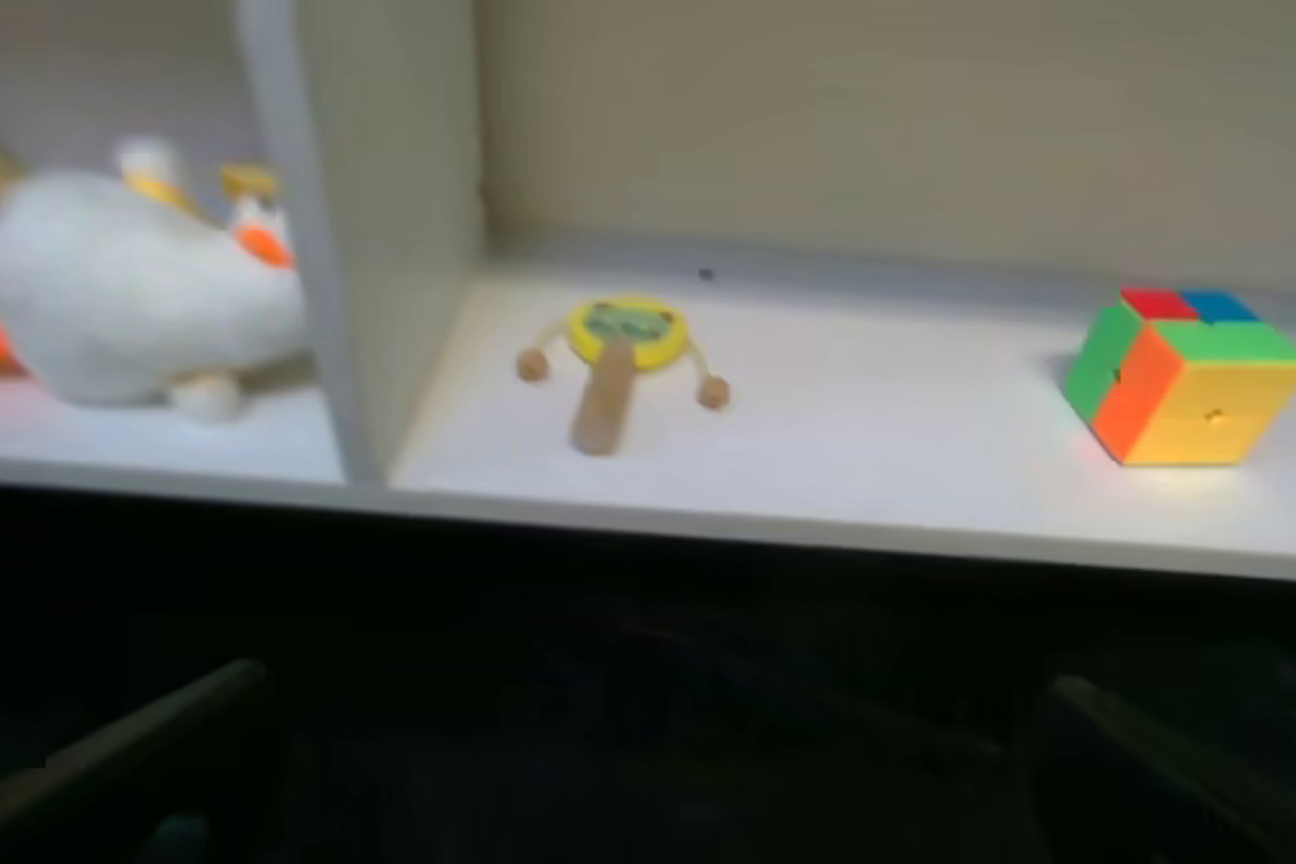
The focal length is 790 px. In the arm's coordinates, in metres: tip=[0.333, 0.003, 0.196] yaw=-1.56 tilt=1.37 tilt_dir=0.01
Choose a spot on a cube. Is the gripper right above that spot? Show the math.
Cube: pixel (1182, 373)
Spot straight below the gripper: below the image
Error right in the image ≈ 0.179 m
Error up in the image ≈ 0.168 m
Image right, in the arm's axes = (cos(yaw), sin(yaw)) = (cos(-1.56), sin(-1.56)) = (0.011, -1.000)
Image up, in the arm's axes = (-sin(yaw), cos(yaw)) = (1.000, 0.011)
Move = error right × image right + error up × image up = 0.179 × (0.011, -1.000) + 0.168 × (1.000, 0.011) = (0.170, -0.177) m
Target = tip + move = (0.333, 0.003) + (0.170, -0.177) = (0.503, -0.174) m
Distance to move = √(0.170² + (-0.177)²) = 0.245 m
Lined up (within 0.02 m)? 0.245 ≥ 0.02, so no
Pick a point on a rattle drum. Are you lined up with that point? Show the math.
Rattle drum: pixel (620, 356)
Spot straight below the gripper: below the image
Error right in the image ≈ -0.016 m
Error up in the image ≈ 0.204 m
Image right, in the arm's axes = (cos(yaw), sin(yaw)) = (cos(-1.56), sin(-1.56)) = (0.011, -1.000)
Image up, in the arm's axes = (-sin(yaw), cos(yaw)) = (1.000, 0.011)
Move = error right × image right + error up × image up = -0.016 × (0.011, -1.000) + 0.204 × (1.000, 0.011) = (0.204, 0.018) m
Target = tip + move = (0.333, 0.003) + (0.204, 0.018) = (0.537, 0.021) m
Distance to move = √(0.204² + 0.018²) = 0.205 m
Lined up (within 0.02 m)? 0.205 ≥ 0.02, so no
